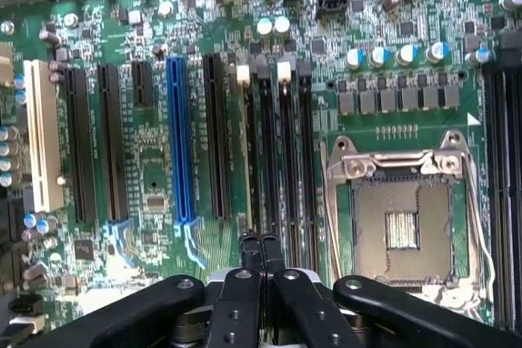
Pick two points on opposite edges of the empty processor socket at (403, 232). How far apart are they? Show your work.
Real size ≈ 4.8 cm
Endpoints: (356, 234), (450, 231)
Size in pixels = √((450 - 356)² + (234 - 231)²) = 94 px
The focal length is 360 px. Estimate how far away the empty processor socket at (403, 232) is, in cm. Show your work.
Depth = focal length · real size / size in pixels = 360 · 4.8 / 94 = 18.4 cm
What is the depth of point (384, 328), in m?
0.09
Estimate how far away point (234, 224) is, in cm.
20.2
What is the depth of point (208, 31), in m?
0.20
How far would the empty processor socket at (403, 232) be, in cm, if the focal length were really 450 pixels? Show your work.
Depth = focal length · real size / size in pixels = 450 · 4.8 / 94 = 23.0 cm
